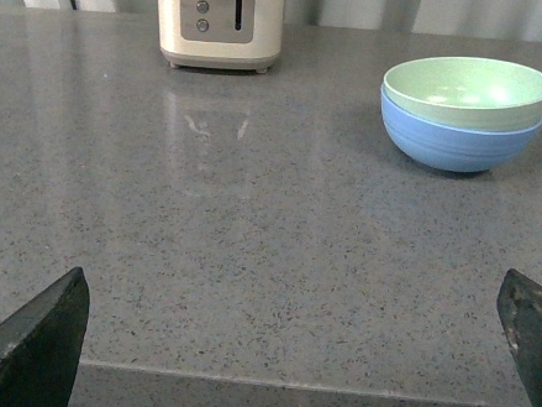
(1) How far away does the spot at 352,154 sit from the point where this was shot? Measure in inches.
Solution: About 17.8 inches from the camera.
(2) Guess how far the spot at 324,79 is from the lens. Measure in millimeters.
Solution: The spot at 324,79 sits about 611 millimeters away.
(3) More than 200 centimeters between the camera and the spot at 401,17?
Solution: No
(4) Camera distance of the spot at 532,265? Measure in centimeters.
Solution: I'd say 34.1 centimeters.
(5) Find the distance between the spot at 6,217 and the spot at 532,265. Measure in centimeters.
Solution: About 36.8 centimeters apart.
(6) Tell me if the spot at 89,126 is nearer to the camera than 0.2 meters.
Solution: No
